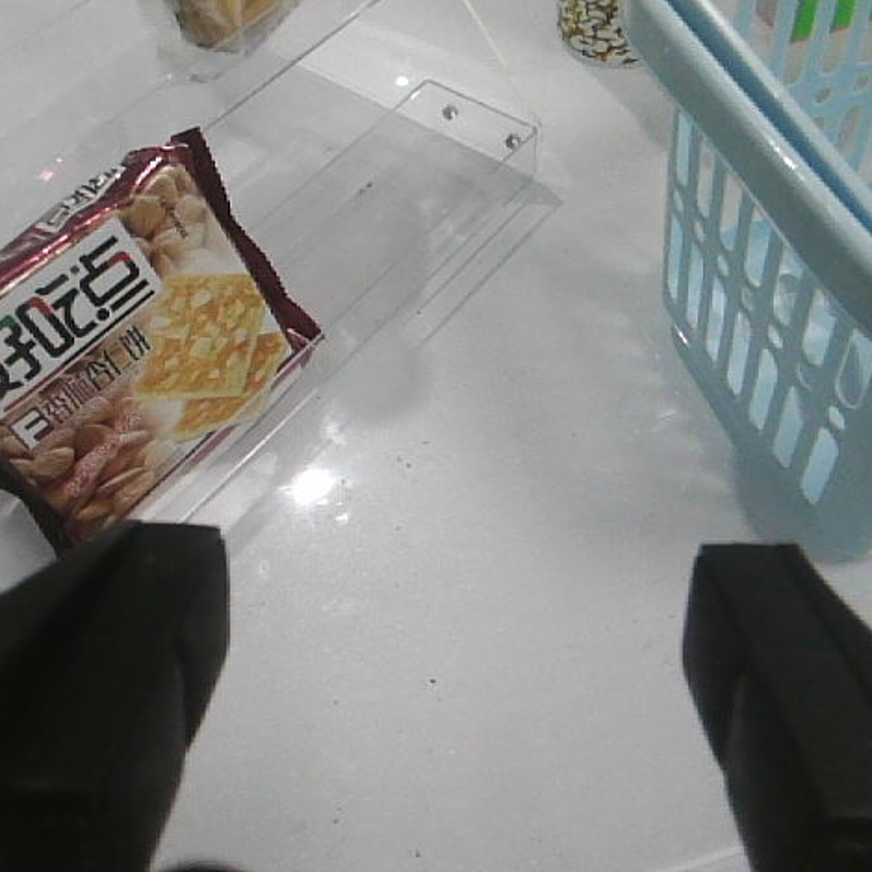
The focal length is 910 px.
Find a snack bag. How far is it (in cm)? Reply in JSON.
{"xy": [130, 329], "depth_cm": 35.6}
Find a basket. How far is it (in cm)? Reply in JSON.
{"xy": [795, 310], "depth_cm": 30.2}
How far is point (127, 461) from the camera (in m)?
0.373
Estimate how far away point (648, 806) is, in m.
0.332
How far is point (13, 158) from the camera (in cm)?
54.8
